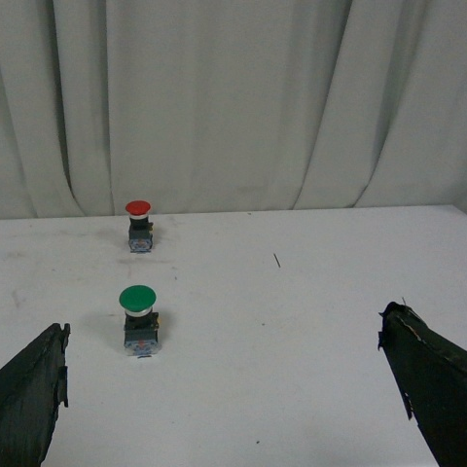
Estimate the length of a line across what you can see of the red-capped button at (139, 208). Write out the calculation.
True size ≈ 3.6 cm
Endpoints: (125, 208), (150, 208)
Size in the image = 150 - 125 = 25 px
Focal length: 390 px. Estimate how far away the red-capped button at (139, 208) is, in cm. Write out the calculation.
Depth = focal length × true size / size in the image = 390 × 3.6 / 25 = 56.2 cm
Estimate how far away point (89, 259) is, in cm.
59.8
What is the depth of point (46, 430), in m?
0.09
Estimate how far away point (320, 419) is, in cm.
36.1
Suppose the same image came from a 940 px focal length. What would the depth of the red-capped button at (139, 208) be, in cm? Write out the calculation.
Depth = focal length × true size / size in the image = 940 × 3.6 / 25 = 135.4 cm
